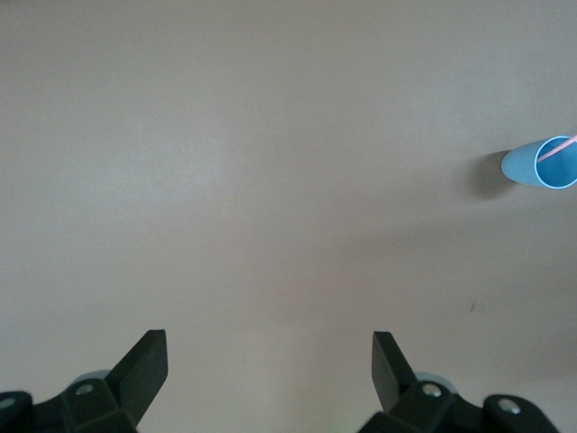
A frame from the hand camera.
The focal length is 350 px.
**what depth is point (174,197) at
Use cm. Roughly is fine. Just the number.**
62

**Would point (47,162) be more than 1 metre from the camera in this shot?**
nope

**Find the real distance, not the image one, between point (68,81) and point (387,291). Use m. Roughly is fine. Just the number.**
0.67

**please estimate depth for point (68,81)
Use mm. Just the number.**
596

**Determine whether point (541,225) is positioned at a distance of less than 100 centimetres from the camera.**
yep

